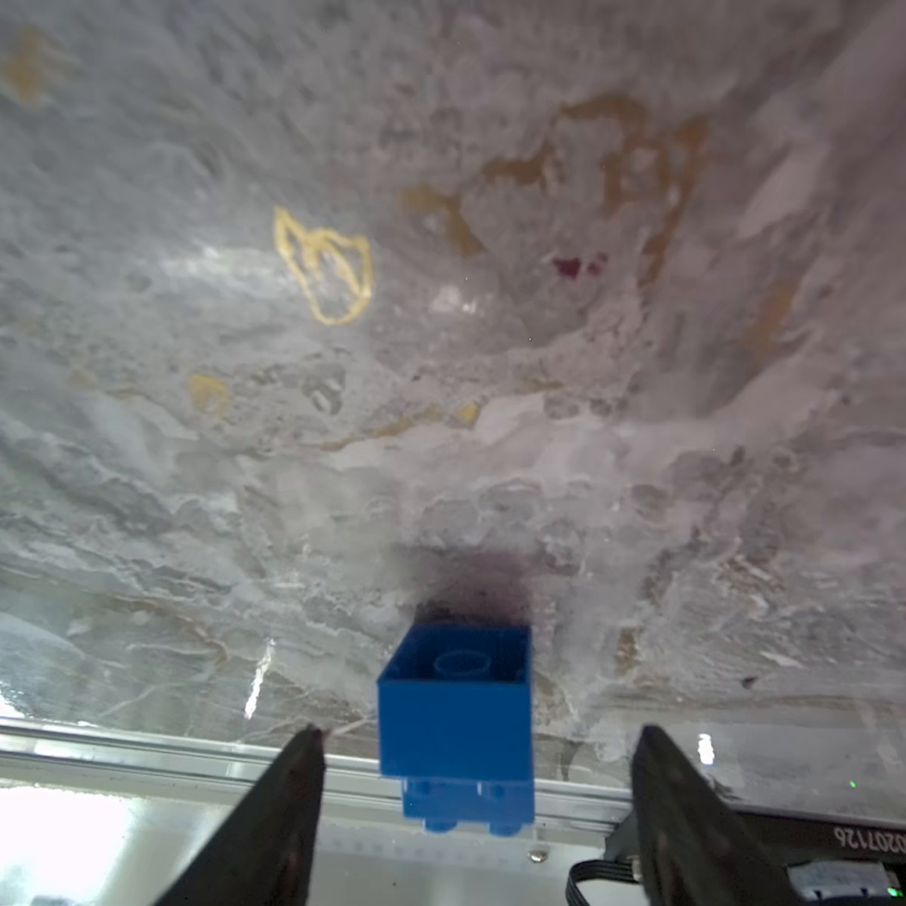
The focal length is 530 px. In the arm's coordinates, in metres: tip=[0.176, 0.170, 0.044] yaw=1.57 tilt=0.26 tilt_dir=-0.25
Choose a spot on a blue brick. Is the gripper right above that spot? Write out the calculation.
Blue brick: at (454, 716)
Where the gripper would land: (478, 689)
Offset right in the image ≈ -0.004 m
Offset up in the image ≈ -0.006 m
Image right, in the arm's axes = (cos(yaw), sin(yaw)) = (cos(1.57), sin(1.57)) = (0.001, 1.000)
Image up, in the arm's axes = (-sin(yaw), cos(yaw)) = (-1.000, 0.001)
Move = offset right · image right + offset up · image up = -0.004 · (0.001, 1.000) + (-0.006) · (-1.000, 0.001) = (0.006, -0.004) m
Target = tip + move = (0.176, 0.170) + (0.006, -0.004) = (0.182, 0.166) m
Distance to move = √(0.006² + (-0.004)²) = 0.007 m
Lined up (within 0.02 m)? 0.007 < 0.02, so yes
